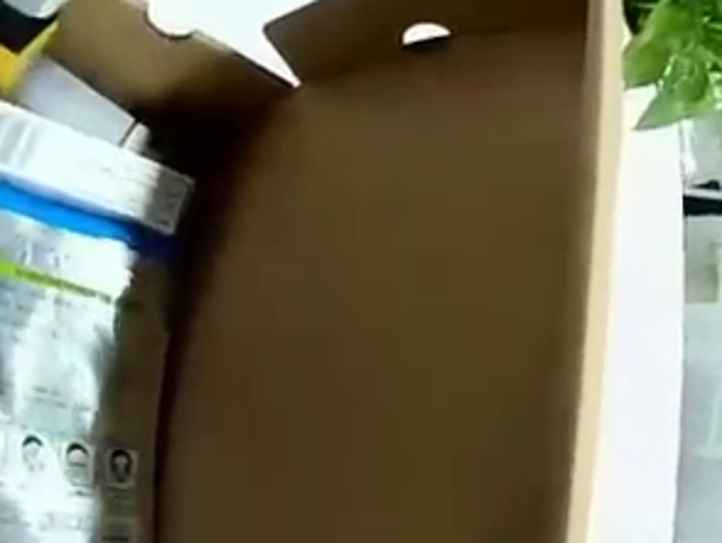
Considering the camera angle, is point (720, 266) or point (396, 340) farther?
point (720, 266)

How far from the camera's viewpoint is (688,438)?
80.6 cm

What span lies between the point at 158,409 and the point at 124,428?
0.020 meters

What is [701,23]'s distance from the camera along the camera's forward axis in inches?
16.27

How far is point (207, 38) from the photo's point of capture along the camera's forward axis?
0.756 feet

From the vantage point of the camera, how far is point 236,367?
207mm

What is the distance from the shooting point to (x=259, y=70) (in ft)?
0.821

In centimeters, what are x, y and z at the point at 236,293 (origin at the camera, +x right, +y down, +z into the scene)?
(-5.5, 0.8, 22.2)

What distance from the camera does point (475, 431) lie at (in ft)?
0.452

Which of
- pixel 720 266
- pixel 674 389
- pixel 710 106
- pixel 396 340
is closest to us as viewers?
pixel 396 340

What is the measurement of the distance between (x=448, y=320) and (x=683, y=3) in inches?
19.19

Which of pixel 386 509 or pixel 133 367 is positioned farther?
pixel 133 367

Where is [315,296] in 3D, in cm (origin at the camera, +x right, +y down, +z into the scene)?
(-1.7, 0.9, 19.5)

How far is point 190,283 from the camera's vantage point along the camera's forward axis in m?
0.241

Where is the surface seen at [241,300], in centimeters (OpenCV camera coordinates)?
(-5.2, 1.1, 21.9)

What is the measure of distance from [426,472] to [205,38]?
21.9 cm

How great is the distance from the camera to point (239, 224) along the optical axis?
0.239m

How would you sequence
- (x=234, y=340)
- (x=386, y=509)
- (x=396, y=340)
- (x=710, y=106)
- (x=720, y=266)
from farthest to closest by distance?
(x=720, y=266) → (x=710, y=106) → (x=234, y=340) → (x=396, y=340) → (x=386, y=509)

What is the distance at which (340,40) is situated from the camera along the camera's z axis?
0.233 metres

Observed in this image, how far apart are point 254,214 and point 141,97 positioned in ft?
0.354

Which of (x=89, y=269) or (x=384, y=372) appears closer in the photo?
(x=384, y=372)

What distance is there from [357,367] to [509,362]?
2.10 inches

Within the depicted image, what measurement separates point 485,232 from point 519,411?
0.059 metres
